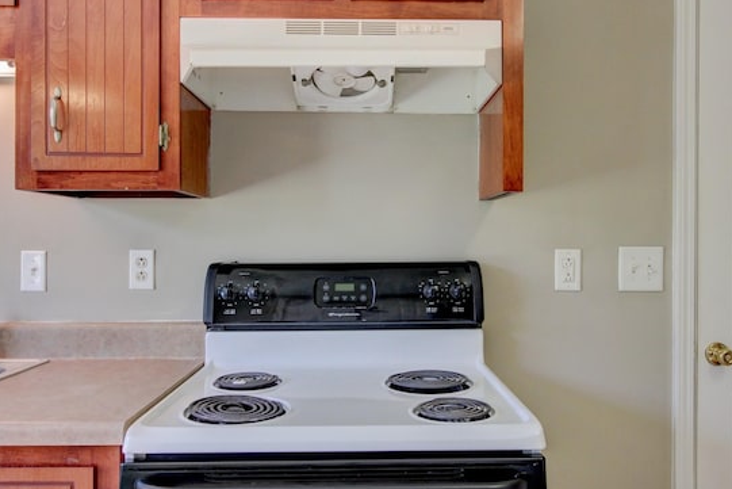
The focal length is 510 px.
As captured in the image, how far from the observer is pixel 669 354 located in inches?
59.7

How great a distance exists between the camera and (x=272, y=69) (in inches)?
51.9

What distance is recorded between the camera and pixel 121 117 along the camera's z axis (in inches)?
47.5

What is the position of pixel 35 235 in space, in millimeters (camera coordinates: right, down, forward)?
(-974, -28, 1509)

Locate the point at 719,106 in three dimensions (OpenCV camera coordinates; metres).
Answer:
(1.02, -0.40, 1.47)

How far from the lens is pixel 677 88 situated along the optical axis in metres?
1.49

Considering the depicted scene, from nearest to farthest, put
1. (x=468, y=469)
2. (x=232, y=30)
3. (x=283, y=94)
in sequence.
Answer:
(x=468, y=469)
(x=232, y=30)
(x=283, y=94)

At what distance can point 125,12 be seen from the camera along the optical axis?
3.94 feet

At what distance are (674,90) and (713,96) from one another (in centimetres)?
10

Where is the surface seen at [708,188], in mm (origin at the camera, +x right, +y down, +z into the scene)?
(994, -161, 1481)

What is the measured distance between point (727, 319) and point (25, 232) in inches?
81.5

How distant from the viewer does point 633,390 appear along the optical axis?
152 centimetres

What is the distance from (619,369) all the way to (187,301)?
1.29 meters

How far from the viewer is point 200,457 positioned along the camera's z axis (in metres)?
0.92

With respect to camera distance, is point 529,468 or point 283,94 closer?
point 529,468

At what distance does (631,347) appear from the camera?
1.52 metres

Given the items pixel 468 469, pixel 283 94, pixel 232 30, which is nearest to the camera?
pixel 468 469

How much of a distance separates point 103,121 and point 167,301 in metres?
0.55

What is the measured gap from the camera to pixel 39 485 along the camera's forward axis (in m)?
0.95

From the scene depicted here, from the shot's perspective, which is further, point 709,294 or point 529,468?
point 709,294

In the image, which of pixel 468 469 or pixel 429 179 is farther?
pixel 429 179

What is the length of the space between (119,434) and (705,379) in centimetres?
154

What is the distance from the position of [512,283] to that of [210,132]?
995 mm
